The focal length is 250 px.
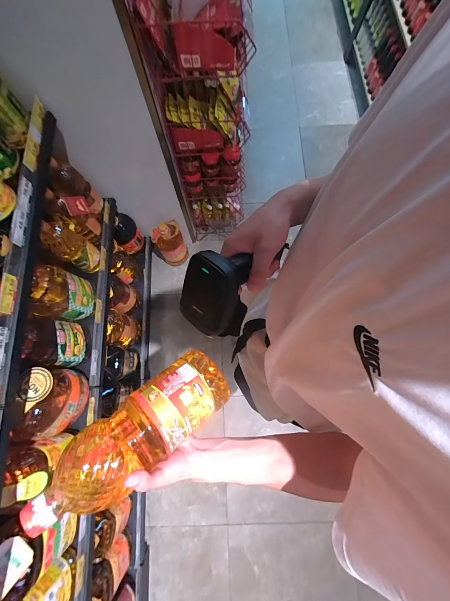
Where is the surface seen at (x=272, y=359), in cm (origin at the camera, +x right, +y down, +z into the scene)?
(6.9, 8.6, 36.5)

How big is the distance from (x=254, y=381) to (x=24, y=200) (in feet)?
2.298

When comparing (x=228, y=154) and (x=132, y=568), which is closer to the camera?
(x=228, y=154)

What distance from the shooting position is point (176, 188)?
118.5cm

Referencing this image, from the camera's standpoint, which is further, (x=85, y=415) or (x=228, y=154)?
(x=228, y=154)

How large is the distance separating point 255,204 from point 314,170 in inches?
18.08

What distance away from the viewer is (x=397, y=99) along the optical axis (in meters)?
0.212

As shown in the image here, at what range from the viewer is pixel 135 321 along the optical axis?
1.267 m

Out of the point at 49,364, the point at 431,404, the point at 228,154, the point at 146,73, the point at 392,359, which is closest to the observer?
the point at 431,404

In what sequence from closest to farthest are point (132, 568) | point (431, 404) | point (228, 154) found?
point (431, 404) → point (228, 154) → point (132, 568)

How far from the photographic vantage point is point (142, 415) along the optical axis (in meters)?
0.354

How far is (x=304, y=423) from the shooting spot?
0.406 m

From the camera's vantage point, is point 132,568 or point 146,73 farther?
point 132,568

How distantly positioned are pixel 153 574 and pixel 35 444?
970mm

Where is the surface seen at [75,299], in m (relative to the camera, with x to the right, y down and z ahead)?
(-0.500, -0.004, 0.840)

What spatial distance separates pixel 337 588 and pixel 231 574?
1.567ft

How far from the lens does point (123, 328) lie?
115.1cm

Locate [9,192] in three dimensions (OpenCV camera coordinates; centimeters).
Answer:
(-50.9, -25.5, 59.3)

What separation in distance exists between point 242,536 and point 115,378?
0.967 metres

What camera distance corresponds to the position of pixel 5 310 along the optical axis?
0.557 meters

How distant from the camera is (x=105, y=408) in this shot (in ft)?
3.395

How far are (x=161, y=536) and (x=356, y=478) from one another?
1368mm

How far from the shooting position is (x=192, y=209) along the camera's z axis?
1.289m
